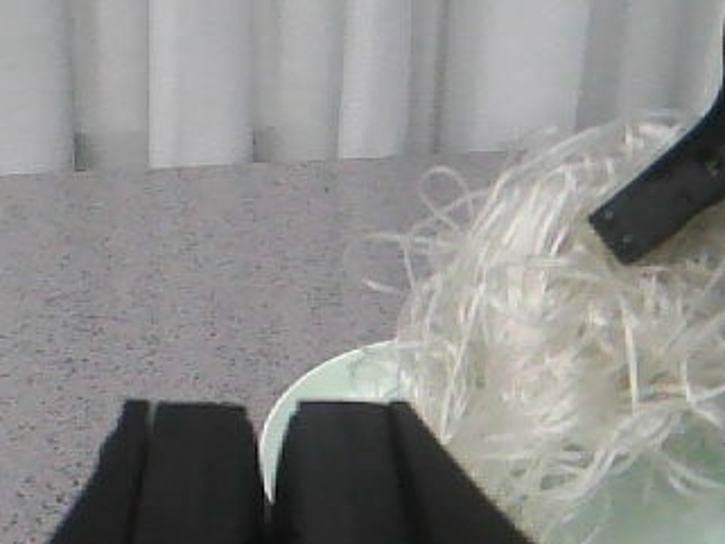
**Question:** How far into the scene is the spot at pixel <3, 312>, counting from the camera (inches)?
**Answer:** 22.6 in

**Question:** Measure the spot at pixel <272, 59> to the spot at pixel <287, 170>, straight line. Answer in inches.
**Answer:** 3.3 in

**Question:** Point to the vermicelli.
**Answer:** <577, 317>

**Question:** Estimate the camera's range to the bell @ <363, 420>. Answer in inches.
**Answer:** I don't see a bell.

